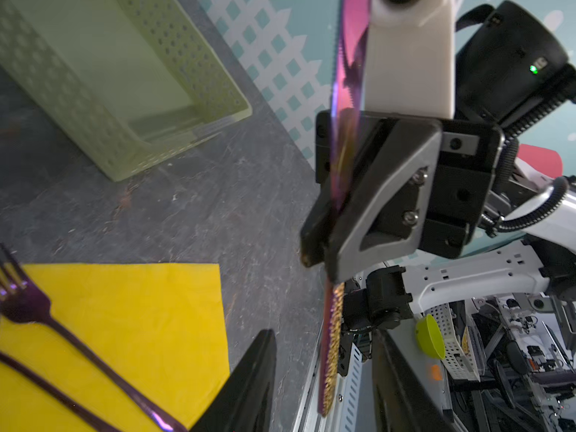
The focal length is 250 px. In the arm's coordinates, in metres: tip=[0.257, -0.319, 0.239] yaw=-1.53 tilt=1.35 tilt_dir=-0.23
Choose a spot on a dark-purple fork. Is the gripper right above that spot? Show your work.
Dark-purple fork: pixel (34, 304)
Going straight down, the gripper lands at: (102, 406)
Gap right in the picture ≈ -0.075 m
Gap up in the picture ≈ 0.053 m
Picture right, in the arm's axes = (cos(yaw), sin(yaw)) = (cos(-1.53), sin(-1.53)) = (0.041, -0.999)
Picture up, in the arm's axes = (-sin(yaw), cos(yaw)) = (0.999, 0.041)
Move = gap right × picture right + gap up × picture up = -0.075 × (0.041, -0.999) + 0.053 × (0.999, 0.041) = (0.050, 0.077) m
New position = tip + move = (0.257, -0.319) + (0.050, 0.077) = (0.307, -0.242) m
Length of the move = √(0.050² + 0.077²) = 0.092 m
Lined up (within 0.02 m)? 0.092 ≥ 0.02, so no
